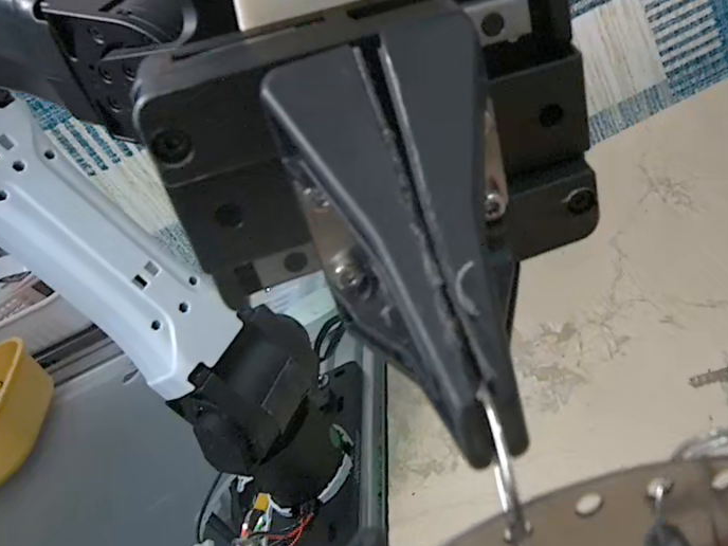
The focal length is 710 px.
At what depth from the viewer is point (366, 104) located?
14.0cm

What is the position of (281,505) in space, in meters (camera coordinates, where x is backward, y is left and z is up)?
(-0.576, 0.052, -0.155)

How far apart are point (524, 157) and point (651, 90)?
0.639 m

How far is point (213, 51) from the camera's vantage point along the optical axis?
0.538ft

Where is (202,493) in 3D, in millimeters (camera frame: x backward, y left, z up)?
(-669, 124, -166)

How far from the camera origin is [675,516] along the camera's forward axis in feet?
0.372

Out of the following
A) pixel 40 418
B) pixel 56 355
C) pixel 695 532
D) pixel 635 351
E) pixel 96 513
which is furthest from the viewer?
pixel 56 355

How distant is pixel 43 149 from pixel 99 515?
36.9cm

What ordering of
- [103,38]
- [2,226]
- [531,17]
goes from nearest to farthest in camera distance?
[531,17] → [103,38] → [2,226]

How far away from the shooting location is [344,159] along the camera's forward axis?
135 millimetres

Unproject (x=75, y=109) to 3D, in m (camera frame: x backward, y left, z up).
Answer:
(-0.308, 0.110, 0.063)

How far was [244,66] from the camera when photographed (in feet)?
0.500

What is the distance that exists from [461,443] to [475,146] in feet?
0.163

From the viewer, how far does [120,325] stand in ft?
1.608

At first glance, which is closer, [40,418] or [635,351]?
[635,351]

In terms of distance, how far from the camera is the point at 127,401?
84.2 centimetres

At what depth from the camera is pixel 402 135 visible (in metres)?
0.139

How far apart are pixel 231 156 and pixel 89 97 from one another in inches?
6.37

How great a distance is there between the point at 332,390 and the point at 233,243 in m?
0.486

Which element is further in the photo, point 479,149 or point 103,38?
point 103,38

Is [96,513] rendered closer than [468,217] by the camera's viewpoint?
No

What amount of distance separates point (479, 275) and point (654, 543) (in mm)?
46

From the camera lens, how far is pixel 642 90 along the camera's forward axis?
29.03 inches
